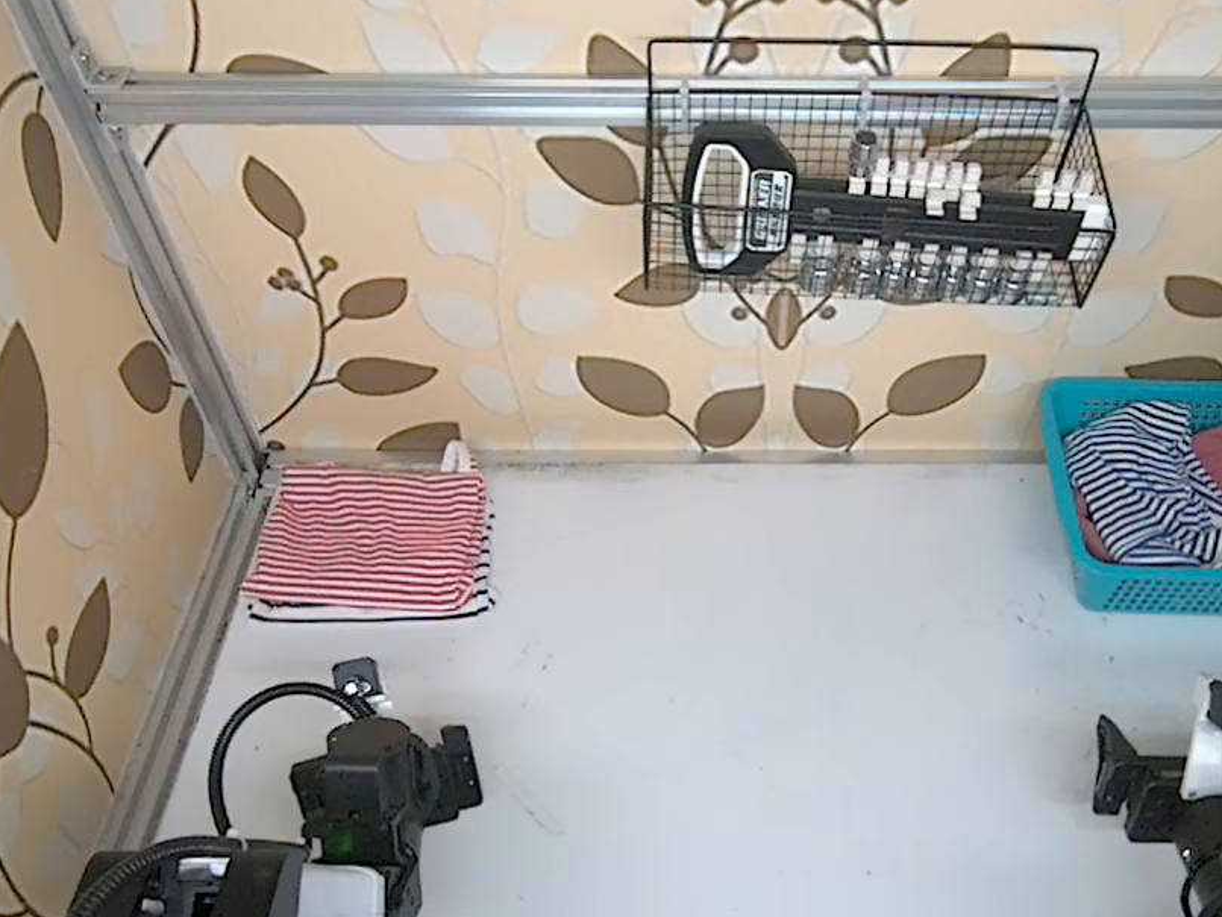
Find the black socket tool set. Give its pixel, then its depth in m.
(889, 228), 0.853 m
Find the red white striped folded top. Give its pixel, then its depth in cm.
(335, 543), 112.0 cm
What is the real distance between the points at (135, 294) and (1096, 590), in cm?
96.0
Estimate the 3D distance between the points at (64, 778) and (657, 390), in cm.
66.5
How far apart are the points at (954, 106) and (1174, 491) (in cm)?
43.7
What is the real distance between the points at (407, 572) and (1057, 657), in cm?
63.3
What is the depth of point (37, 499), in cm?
90.1
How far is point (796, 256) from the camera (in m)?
0.886
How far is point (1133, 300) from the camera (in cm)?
110.2
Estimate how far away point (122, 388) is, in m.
1.035
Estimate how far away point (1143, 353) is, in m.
1.152
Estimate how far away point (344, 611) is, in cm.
107.7
